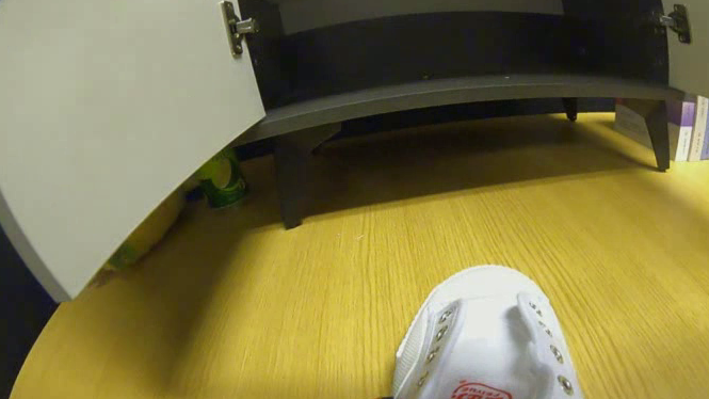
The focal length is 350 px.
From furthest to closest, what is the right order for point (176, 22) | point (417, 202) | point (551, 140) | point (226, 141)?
point (551, 140), point (417, 202), point (226, 141), point (176, 22)

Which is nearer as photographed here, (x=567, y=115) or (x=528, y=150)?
(x=528, y=150)

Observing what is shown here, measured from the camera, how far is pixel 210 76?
0.669 feet

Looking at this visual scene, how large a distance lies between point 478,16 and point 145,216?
1.753 feet

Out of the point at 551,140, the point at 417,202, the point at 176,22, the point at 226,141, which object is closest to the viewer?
the point at 176,22

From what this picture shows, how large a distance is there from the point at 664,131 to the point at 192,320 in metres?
0.56

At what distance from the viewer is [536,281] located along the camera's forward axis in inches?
8.24

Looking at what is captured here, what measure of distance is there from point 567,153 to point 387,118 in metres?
0.30

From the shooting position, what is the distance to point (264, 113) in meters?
0.30

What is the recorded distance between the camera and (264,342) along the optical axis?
0.705 ft

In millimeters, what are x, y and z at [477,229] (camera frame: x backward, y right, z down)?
(-281, 106, 28)

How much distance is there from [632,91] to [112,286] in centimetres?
61.8

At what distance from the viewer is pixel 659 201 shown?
0.836ft

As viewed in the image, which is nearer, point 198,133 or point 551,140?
point 198,133

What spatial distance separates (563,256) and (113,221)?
0.28m

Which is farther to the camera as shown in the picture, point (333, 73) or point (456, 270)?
point (333, 73)

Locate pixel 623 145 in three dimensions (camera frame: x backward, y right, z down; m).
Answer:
(-0.391, 0.394, -0.110)

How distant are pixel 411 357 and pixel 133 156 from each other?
17.2 cm

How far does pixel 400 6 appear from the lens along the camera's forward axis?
444 millimetres

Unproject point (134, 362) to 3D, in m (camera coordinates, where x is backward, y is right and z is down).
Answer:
(-0.214, -0.194, 0.143)

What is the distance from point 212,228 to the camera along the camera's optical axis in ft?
1.29

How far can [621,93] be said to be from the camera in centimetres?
24.0

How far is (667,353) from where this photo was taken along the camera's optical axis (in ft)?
0.39
